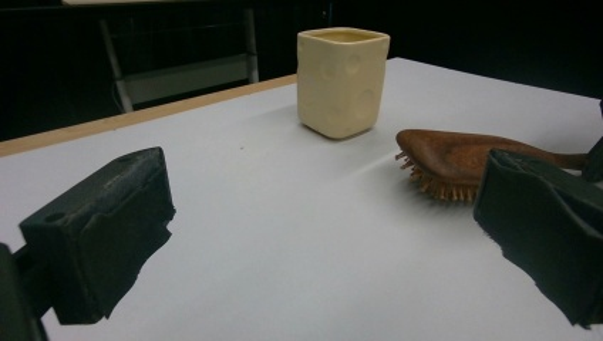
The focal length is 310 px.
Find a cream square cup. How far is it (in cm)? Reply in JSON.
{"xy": [342, 53], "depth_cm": 30.3}
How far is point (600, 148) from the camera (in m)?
0.259
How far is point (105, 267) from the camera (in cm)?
6.3
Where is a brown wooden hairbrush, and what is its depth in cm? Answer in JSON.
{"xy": [444, 155], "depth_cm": 25.6}
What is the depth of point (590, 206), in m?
0.060
